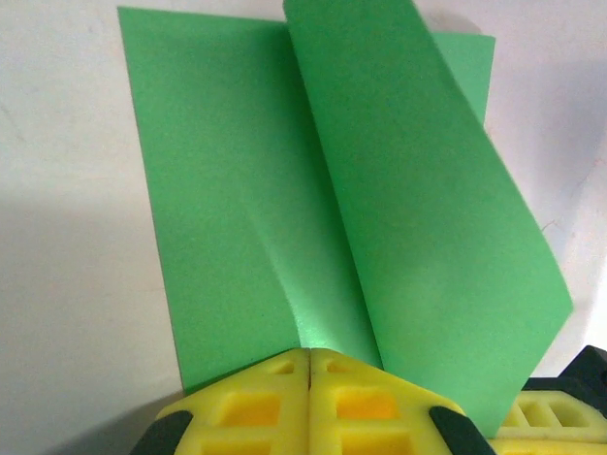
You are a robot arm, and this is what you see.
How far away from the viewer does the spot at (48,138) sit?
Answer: Approximately 2.0 inches.
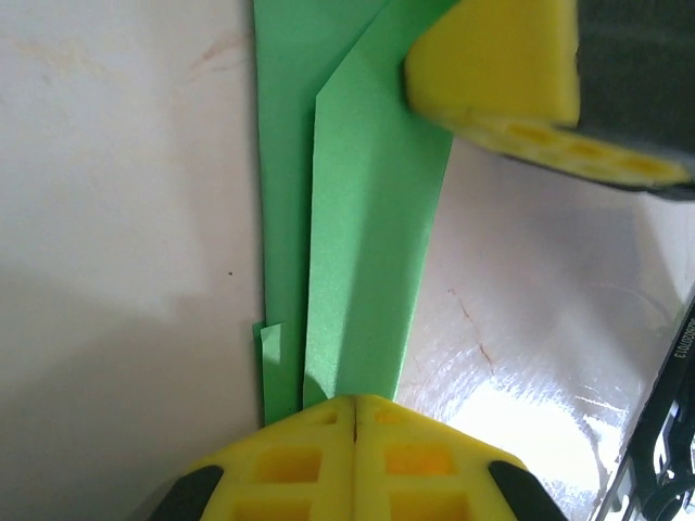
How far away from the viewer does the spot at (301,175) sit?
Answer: Approximately 3.3 inches.
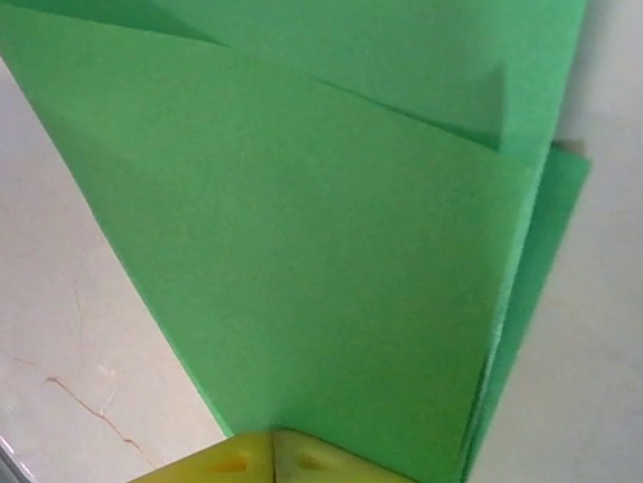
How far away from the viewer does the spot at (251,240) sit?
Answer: Approximately 3.2 inches.
